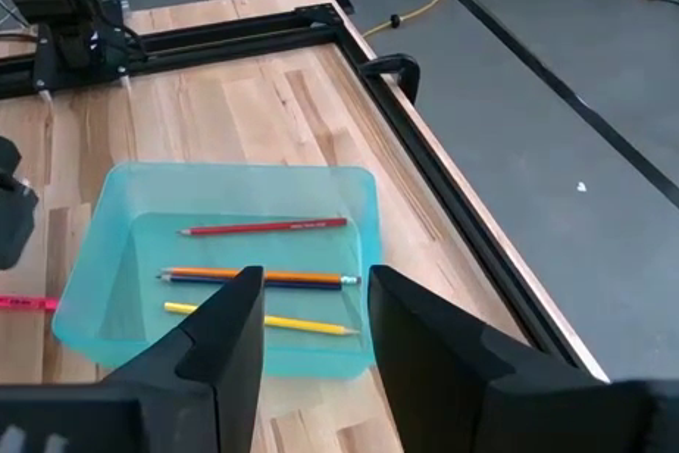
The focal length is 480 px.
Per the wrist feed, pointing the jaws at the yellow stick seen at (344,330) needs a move down.
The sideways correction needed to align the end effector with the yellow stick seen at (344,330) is 47 millimetres right.
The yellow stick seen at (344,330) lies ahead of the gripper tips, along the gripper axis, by 258 millimetres.
